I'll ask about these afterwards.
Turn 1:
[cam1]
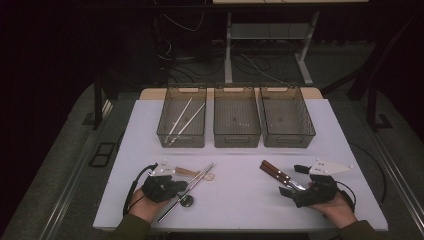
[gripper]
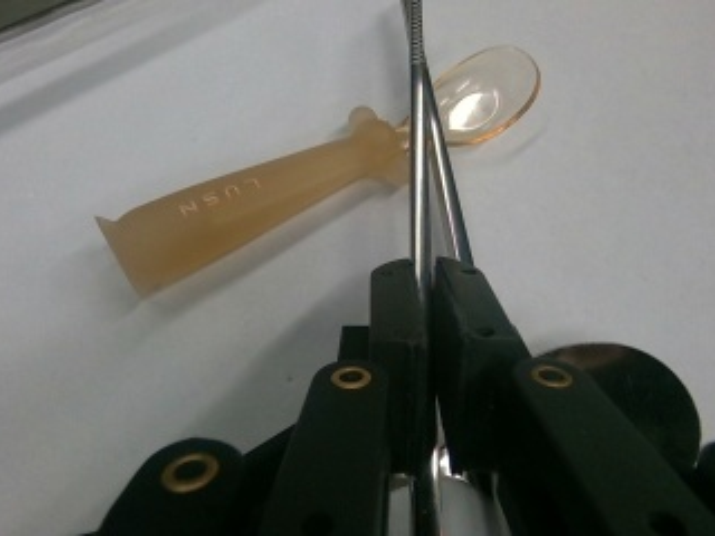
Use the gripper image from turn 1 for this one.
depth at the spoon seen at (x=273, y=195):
5in.
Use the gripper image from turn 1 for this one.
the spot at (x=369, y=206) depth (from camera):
6in.
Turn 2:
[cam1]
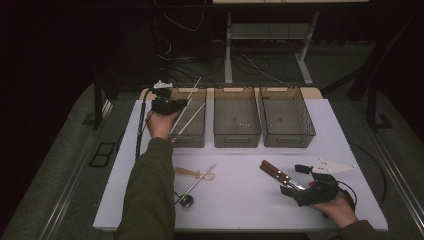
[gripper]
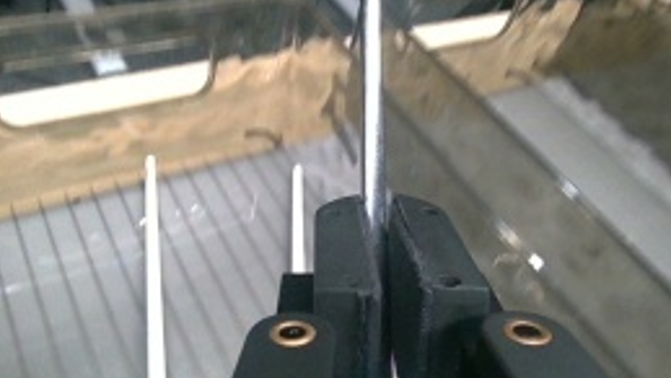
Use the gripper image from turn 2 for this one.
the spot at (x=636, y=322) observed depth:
7in.
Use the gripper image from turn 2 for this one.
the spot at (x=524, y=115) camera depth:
13in.
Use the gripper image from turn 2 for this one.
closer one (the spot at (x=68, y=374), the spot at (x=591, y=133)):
The spot at (x=68, y=374).
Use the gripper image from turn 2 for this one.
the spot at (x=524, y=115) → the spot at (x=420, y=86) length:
5in.
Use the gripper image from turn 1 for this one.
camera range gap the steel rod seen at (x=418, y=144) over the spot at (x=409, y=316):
2in.
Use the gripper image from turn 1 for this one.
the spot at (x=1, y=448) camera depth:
4in.
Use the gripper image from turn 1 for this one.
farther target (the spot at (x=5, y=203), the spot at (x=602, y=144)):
The spot at (x=602, y=144).
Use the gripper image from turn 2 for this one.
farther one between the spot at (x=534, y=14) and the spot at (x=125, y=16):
The spot at (x=534, y=14).
